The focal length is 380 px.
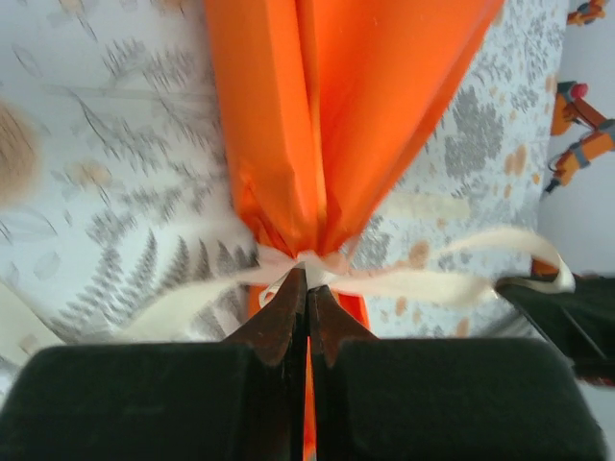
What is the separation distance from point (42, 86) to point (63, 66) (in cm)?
1.3

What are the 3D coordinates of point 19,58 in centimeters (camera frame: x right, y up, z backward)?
(-12.1, 7.4, -15.8)

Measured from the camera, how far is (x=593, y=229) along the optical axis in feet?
2.146

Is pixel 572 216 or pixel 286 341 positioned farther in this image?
pixel 572 216

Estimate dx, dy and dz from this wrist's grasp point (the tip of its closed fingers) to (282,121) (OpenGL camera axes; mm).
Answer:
(-12, 74, -39)

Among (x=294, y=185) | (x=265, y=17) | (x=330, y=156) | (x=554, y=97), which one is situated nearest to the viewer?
(x=265, y=17)

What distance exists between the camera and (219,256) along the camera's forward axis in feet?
0.787

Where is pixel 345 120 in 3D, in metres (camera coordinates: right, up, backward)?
(0.025, 0.066, -0.223)

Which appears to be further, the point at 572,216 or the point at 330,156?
the point at 572,216

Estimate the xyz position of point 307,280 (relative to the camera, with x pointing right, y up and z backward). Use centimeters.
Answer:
(0.1, -1.7, -13.0)

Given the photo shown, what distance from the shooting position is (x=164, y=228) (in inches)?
8.37

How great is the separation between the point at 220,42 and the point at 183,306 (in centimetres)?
14.9

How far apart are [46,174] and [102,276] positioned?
56mm

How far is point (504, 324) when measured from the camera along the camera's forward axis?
632 mm

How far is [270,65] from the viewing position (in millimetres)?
178

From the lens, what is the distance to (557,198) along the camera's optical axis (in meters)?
0.688

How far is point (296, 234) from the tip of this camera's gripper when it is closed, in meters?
0.071

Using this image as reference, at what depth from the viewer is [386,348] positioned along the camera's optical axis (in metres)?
0.034

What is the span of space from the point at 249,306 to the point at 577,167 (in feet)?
2.233

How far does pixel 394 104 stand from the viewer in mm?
223

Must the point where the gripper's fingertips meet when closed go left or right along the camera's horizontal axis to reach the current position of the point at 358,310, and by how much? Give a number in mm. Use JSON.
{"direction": "right", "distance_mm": 36}

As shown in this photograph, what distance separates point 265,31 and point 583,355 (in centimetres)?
27.0

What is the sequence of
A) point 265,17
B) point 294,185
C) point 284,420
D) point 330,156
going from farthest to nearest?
point 330,156 > point 294,185 > point 265,17 > point 284,420

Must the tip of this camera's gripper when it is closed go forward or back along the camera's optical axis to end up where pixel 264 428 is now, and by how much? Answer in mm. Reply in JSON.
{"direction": "back", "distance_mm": 101}

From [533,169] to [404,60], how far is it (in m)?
0.493

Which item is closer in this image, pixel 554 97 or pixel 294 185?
pixel 294 185

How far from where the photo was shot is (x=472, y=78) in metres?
0.419
